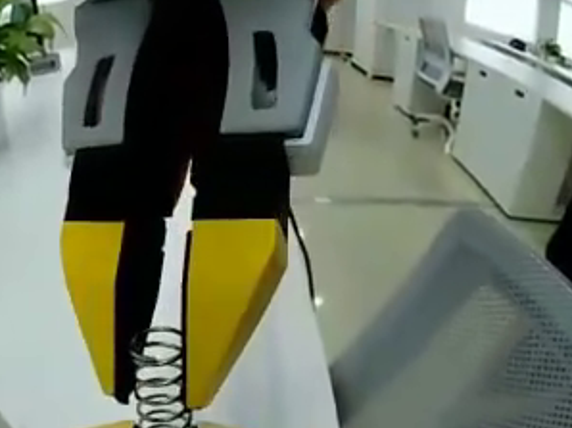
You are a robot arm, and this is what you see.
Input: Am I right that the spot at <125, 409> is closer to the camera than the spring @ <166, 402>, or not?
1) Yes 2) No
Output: 2
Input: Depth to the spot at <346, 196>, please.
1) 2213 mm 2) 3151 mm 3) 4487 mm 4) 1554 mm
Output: 1
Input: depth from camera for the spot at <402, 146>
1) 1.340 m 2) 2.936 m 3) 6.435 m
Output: 2
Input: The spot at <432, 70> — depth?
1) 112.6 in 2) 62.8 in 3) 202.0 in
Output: 1
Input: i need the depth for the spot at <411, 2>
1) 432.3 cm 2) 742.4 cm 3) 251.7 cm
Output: 1
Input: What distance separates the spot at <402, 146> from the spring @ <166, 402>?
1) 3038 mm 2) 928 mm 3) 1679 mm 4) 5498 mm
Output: 1
